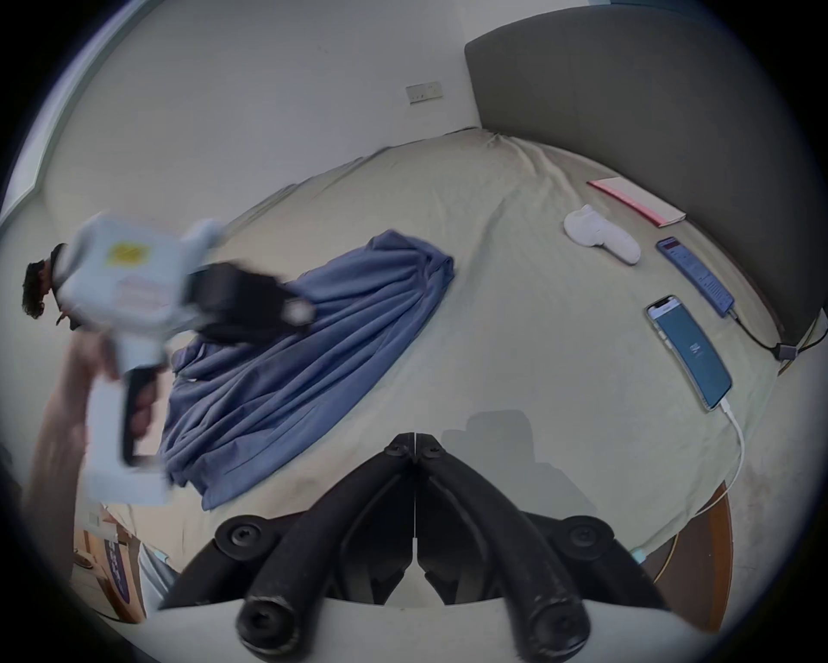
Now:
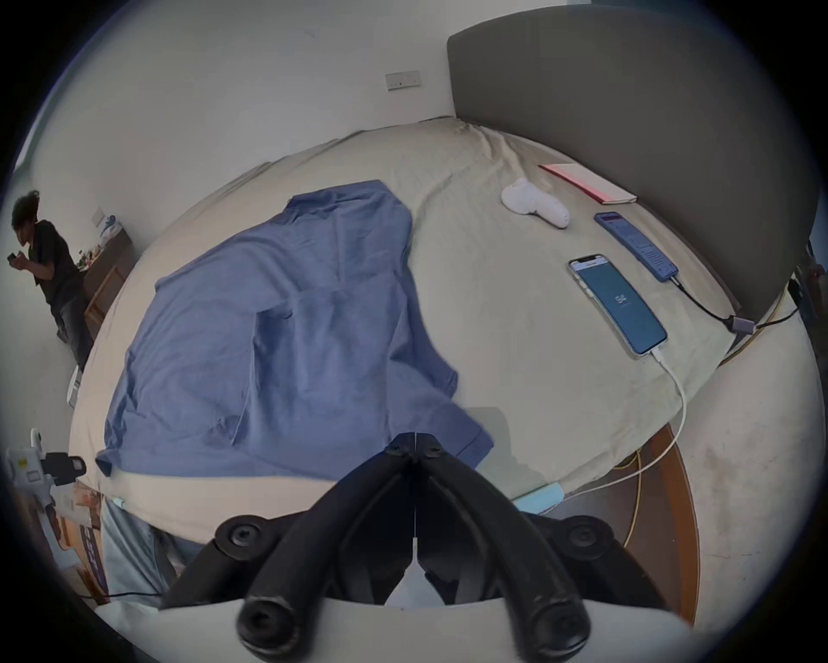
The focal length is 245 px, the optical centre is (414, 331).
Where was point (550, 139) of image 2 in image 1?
[590, 150]
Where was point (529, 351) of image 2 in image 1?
[622, 422]
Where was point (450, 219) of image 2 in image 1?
[518, 257]
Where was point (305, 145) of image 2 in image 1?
[330, 165]
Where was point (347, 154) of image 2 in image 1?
[379, 175]
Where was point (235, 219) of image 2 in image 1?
[266, 250]
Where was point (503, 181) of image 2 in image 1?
[559, 206]
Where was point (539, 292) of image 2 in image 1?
[625, 350]
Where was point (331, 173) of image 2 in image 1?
[366, 197]
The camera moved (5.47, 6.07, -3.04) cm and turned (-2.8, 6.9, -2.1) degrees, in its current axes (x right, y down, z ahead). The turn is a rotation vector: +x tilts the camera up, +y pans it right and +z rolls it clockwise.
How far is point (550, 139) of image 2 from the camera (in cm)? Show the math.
Same point in image 1: (590, 150)
Lens distortion: too large to triangulate
Depth by eye ~ 51.9 cm
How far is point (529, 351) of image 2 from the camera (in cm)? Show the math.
Same point in image 1: (622, 422)
Lens distortion: too large to triangulate
Depth by eye ~ 21.2 cm
